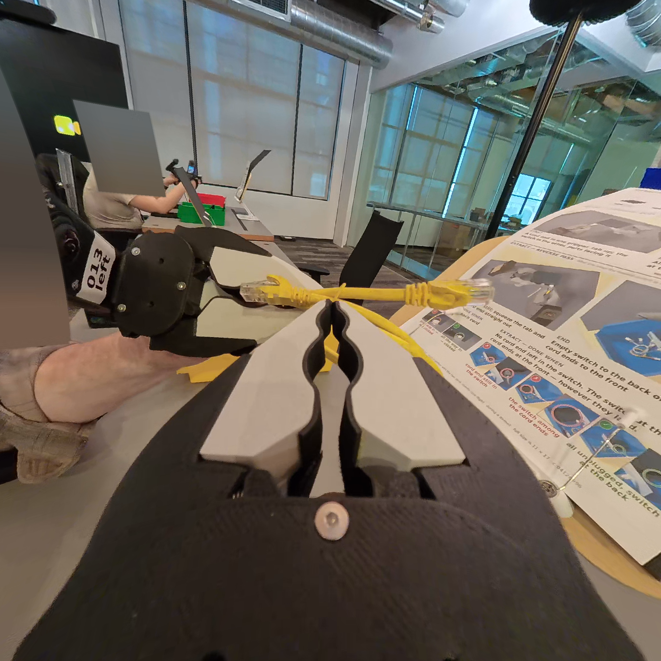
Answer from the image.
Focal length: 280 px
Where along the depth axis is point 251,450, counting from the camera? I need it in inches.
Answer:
2.6 in
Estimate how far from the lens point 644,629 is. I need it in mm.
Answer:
278 mm
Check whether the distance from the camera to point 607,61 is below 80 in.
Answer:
No
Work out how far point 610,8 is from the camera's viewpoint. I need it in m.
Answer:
1.154 m
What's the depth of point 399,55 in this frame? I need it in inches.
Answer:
147.2 in
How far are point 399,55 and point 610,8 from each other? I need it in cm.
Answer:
351.6 cm
